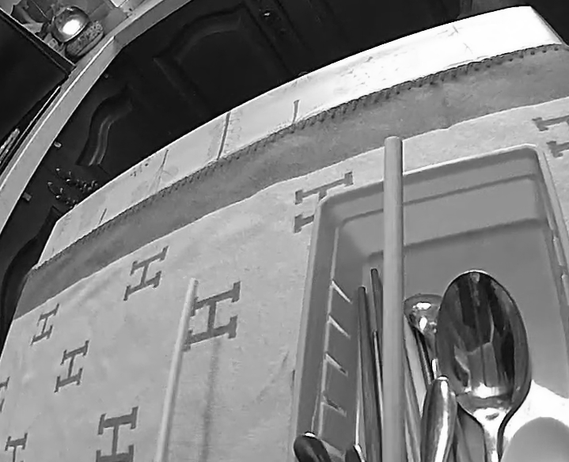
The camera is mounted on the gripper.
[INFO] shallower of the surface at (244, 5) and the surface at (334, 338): surface at (334, 338)
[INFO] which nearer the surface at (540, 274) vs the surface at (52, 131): surface at (540, 274)
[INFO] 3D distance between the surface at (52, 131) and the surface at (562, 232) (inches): 32.8
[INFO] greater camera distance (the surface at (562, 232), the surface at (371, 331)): surface at (371, 331)
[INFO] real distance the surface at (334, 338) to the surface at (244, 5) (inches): 36.3
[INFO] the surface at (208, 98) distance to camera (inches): 44.4
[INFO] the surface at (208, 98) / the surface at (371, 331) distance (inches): 39.1
